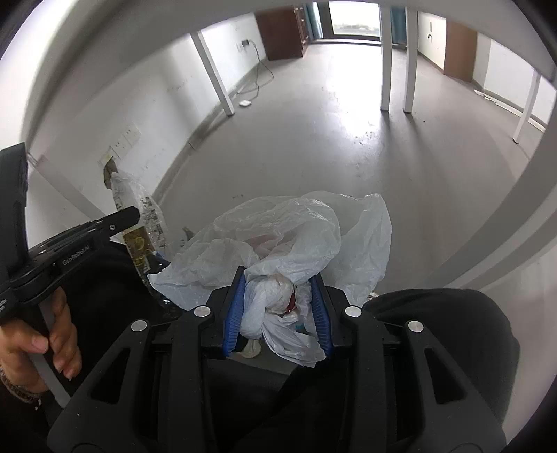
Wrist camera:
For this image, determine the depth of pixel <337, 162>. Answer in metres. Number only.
0.888
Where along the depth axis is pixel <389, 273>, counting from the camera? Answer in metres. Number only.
0.600
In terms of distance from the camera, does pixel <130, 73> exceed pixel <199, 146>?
No.
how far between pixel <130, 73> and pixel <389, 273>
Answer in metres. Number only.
1.350
